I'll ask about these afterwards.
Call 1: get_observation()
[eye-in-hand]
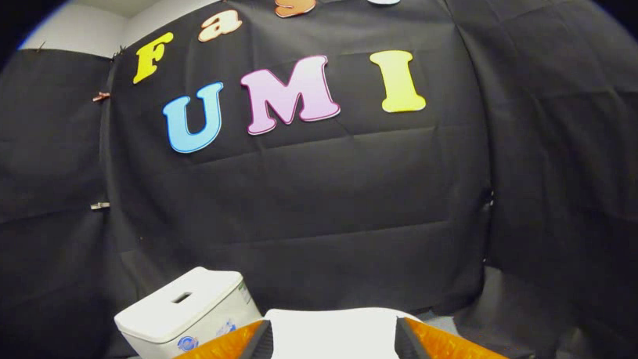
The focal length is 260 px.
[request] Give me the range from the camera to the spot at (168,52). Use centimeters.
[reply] Maybe 107.5 cm.
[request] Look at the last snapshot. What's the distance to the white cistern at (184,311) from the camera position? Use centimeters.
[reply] About 41.5 cm.
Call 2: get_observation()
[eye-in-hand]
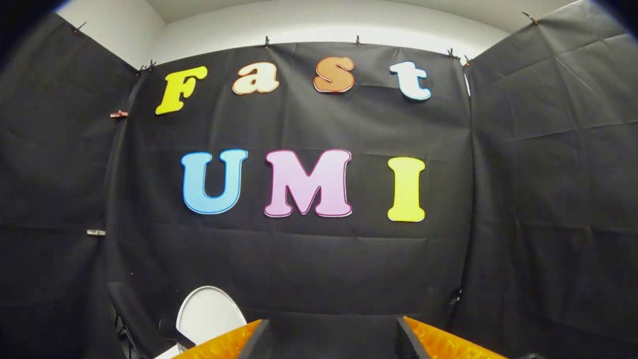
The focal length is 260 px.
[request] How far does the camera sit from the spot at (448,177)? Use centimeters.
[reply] That's 106.2 cm.
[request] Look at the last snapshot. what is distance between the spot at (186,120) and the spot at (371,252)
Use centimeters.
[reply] Around 116.4 cm.
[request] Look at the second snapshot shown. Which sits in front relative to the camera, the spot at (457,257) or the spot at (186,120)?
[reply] The spot at (457,257) is nearer the lens.
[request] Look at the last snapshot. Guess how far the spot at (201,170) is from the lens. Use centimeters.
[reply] Roughly 109.7 cm from the viewpoint.
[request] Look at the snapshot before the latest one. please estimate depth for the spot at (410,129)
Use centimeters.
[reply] Looks like 90.1 cm.
